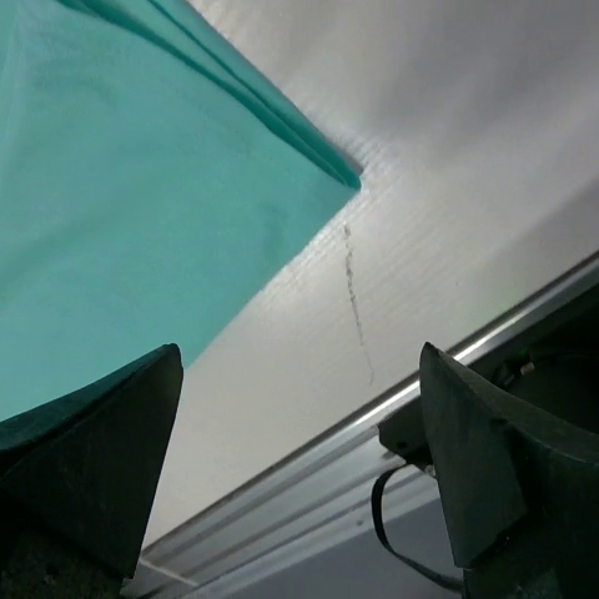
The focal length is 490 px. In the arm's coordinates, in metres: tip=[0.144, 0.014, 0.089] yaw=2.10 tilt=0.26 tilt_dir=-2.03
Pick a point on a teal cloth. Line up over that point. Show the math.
Teal cloth: at (112, 181)
Where the gripper would land: (334, 221)
Gap right in the image ≈ -0.099 m
Gap up in the image ≈ 0.014 m
Image right, in the arm's axes = (cos(yaw), sin(yaw)) = (cos(2.10), sin(2.10)) = (-0.505, 0.863)
Image up, in the arm's axes = (-sin(yaw), cos(yaw)) = (-0.863, -0.505)
Move = gap right · image right + gap up · image up = -0.099 · (-0.505, 0.863) + 0.014 · (-0.863, -0.505) = (0.038, -0.093) m
New position = tip + move = (0.144, 0.014) + (0.038, -0.093) = (0.182, -0.079) m
Distance to move = √(0.038² + (-0.093)²) = 0.100 m
Lined up already (within 0.02 m)? 0.100 ≥ 0.02, so no
